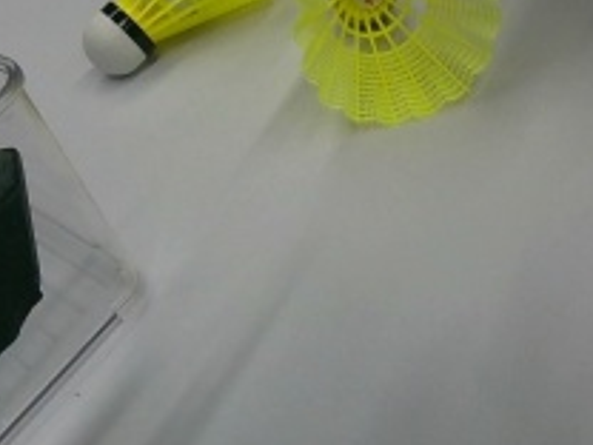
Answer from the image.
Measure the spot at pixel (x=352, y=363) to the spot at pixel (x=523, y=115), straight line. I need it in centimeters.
That's roughly 10.1 cm.

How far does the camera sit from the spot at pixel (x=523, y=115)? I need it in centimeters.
Estimated at 20.0 cm.

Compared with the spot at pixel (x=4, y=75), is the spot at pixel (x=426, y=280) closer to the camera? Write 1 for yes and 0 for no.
0

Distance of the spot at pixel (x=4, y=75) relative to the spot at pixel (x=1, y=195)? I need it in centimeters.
Just about 6.1 cm.

